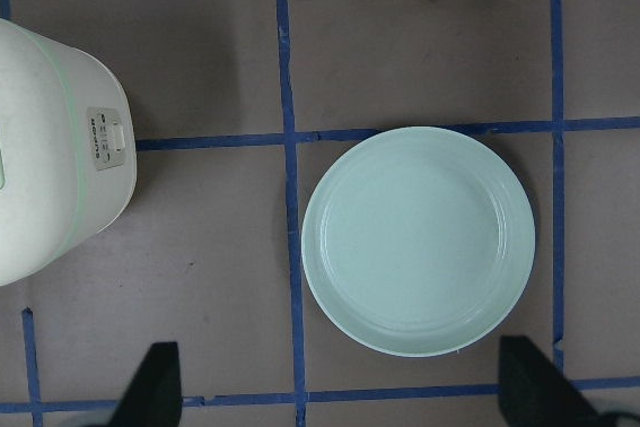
Q1. how far in front of the tool tip is the cooker at column 12, row 173, along the approach
Options: 5.2 inches | 3.4 inches
A1. 5.2 inches

Q2. How far should you strafe to line up with the small control strip at column 106, row 141?
Options: right 5.7 inches | left 5.7 inches
A2. left 5.7 inches

Q3. Where does the cooker at column 12, row 173 sit, left or right, with respect to the gripper?
Options: left | right
A3. left

Q4. Along the approach vector, what's the offset from the TCP to the small control strip at column 106, row 141?
Options: 16.6 inches | 8.3 inches | 4.1 inches
A4. 8.3 inches

Q5. In the tool frame, what's the up-or-down component of the offset to the cooker at column 12, row 173 from the tool axis?
Options: down 1.6 inches | up 1.6 inches
A5. up 1.6 inches

